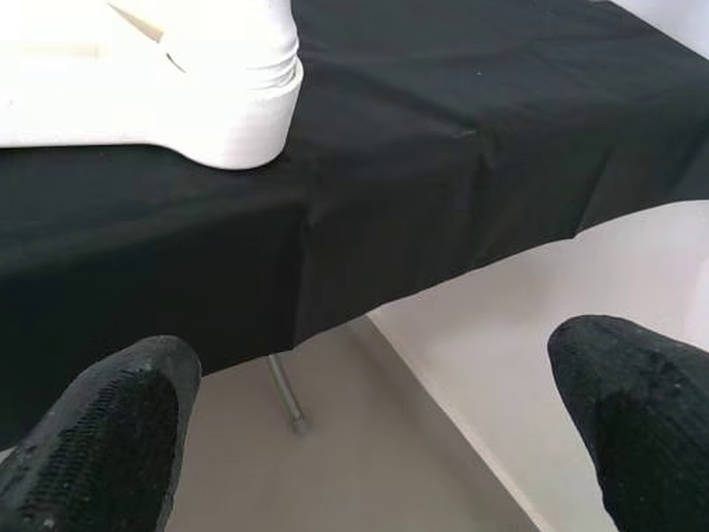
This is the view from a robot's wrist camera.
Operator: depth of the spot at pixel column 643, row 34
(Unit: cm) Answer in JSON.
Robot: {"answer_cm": 58.6}
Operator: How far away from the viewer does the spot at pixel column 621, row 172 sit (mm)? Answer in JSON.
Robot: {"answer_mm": 489}
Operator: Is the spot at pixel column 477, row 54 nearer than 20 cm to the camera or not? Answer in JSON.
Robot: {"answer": false}
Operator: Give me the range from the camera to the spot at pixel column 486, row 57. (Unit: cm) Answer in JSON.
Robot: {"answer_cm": 47.3}
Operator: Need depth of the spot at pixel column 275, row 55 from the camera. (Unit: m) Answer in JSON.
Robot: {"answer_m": 0.263}
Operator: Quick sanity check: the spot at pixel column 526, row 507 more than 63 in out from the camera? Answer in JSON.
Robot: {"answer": false}
